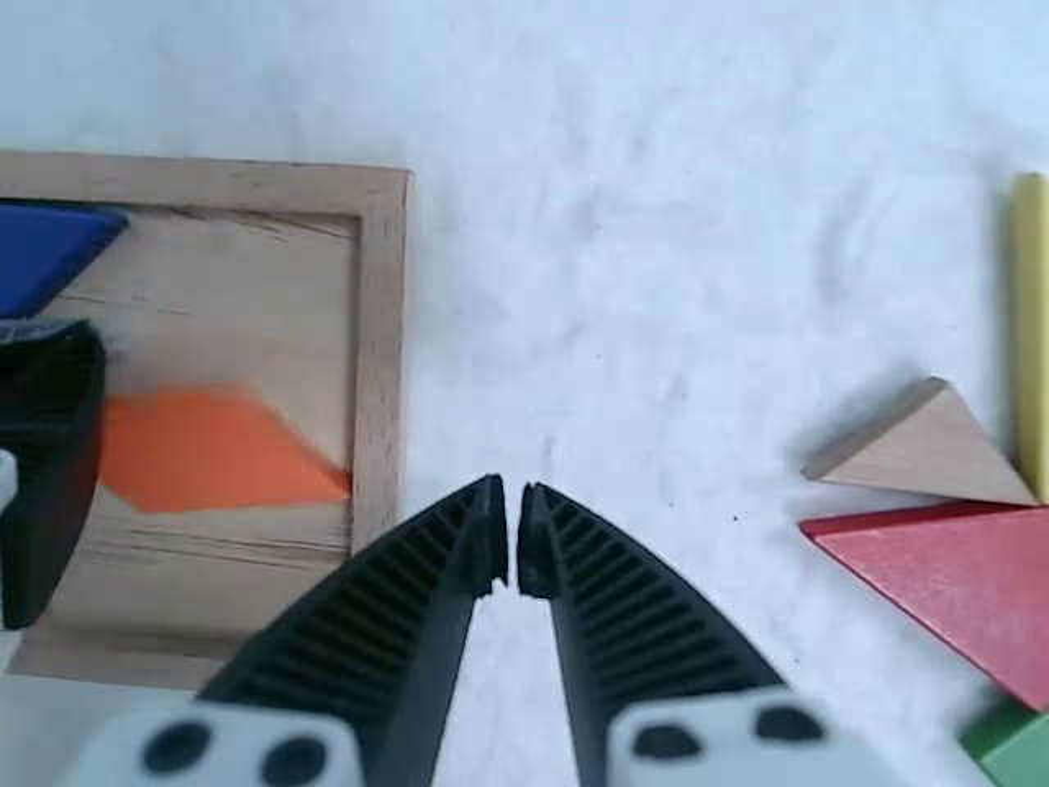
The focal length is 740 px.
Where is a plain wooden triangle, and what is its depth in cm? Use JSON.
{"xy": [928, 451], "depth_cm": 15.1}
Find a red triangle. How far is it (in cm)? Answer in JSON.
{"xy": [969, 574], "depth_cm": 15.6}
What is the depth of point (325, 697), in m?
0.083
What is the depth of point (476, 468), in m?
0.168
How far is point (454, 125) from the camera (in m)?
0.153
